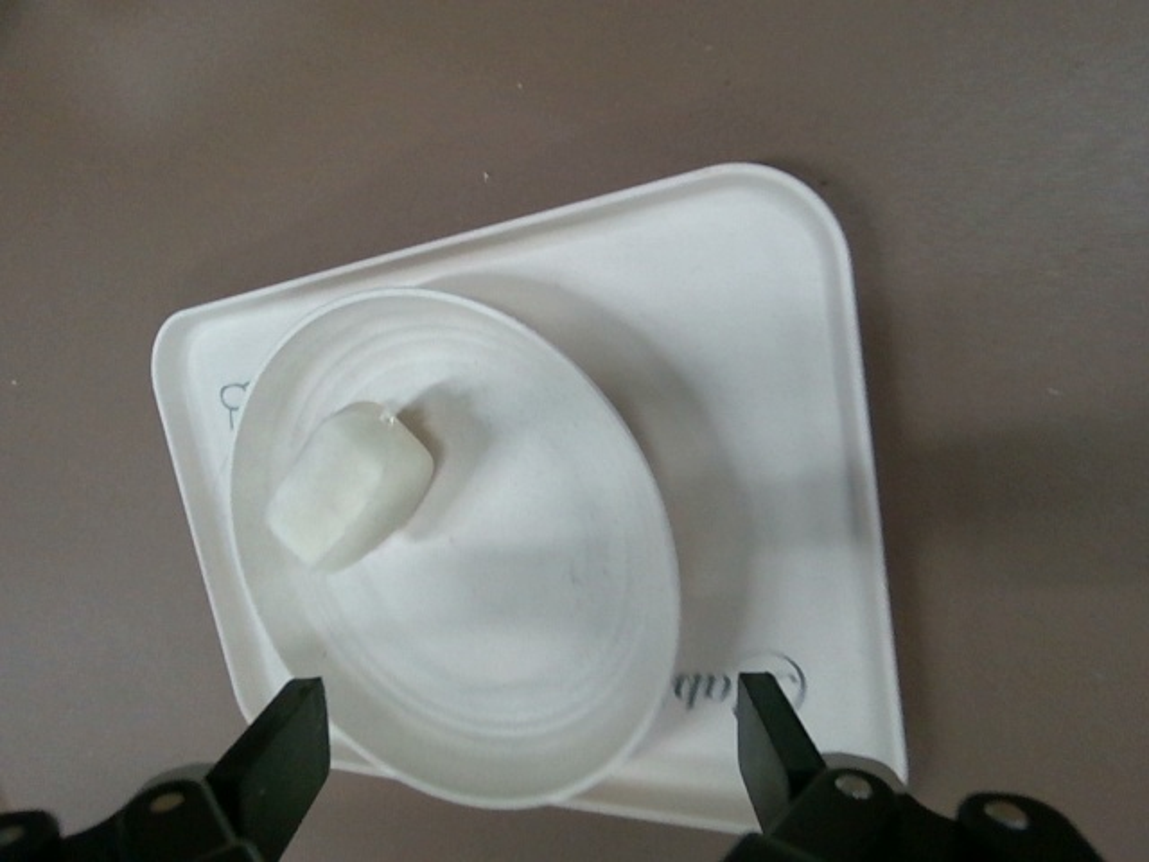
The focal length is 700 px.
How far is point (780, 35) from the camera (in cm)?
19.7
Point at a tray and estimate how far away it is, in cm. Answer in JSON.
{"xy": [774, 394], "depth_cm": 21.5}
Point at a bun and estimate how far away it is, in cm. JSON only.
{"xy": [350, 487], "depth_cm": 24.5}
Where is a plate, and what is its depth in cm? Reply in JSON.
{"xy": [539, 609], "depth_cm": 26.8}
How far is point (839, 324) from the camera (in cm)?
20.2
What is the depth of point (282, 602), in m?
0.321
